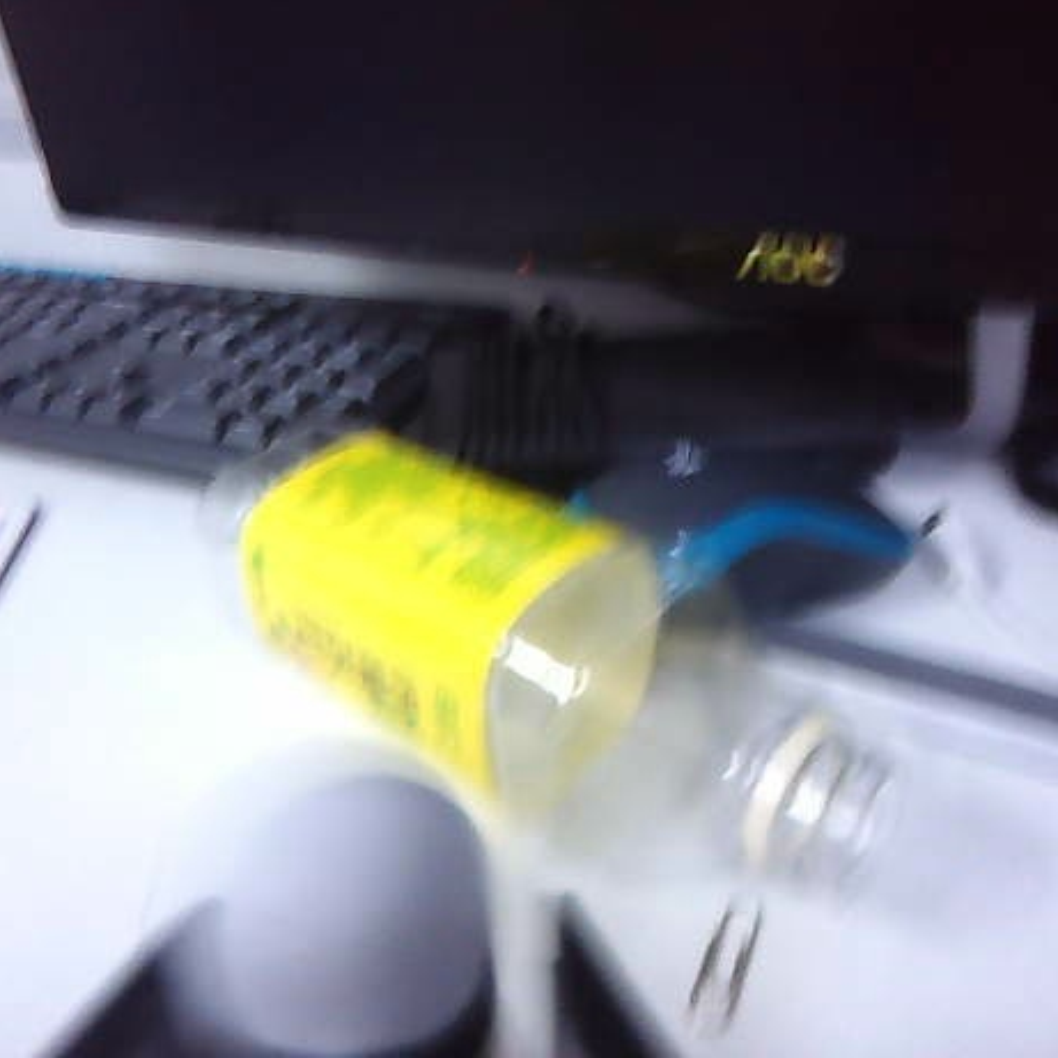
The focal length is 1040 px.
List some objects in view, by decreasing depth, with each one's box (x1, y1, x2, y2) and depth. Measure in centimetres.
- black computer mouse: [576, 450, 913, 622], 25.3 cm
- clear plastic bottle: [204, 438, 888, 884], 24.5 cm

